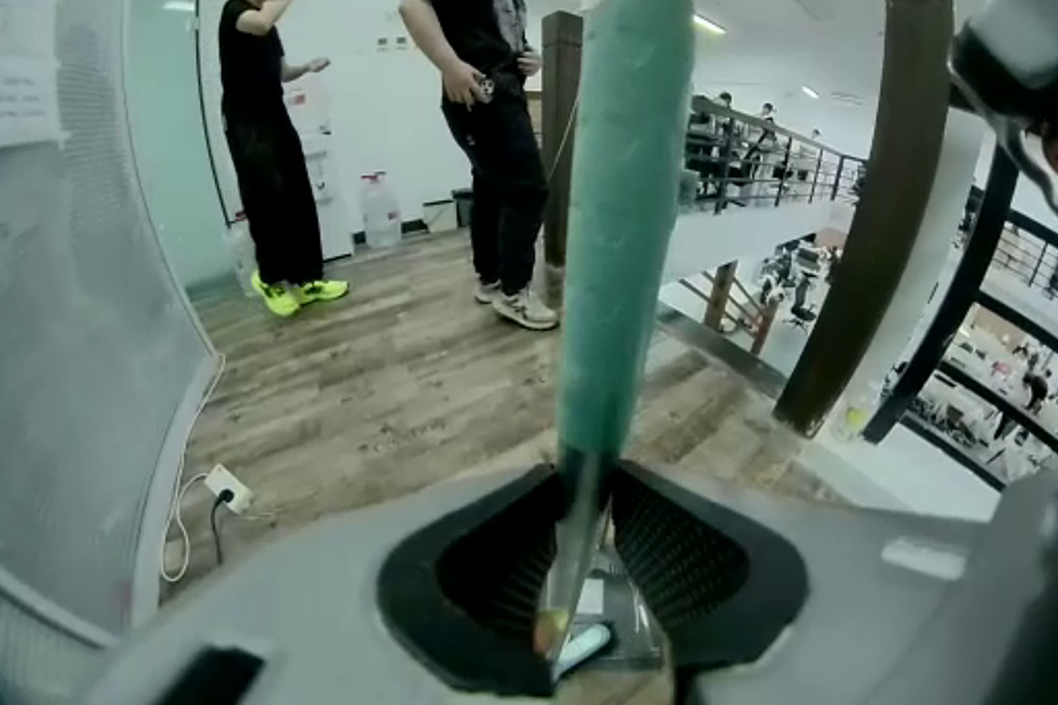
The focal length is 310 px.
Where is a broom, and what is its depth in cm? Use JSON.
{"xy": [616, 205], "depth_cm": 6.5}
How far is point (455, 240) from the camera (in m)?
2.25
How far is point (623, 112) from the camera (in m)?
0.06
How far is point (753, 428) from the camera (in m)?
0.84
